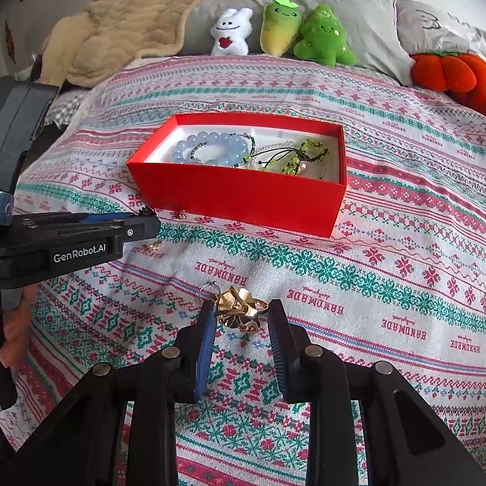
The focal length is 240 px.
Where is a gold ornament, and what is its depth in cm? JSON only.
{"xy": [237, 308], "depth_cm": 12.5}
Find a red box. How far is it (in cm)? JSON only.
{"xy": [235, 196], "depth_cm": 17.8}
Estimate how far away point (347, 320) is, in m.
0.140
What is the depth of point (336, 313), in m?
0.144
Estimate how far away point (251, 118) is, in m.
0.208
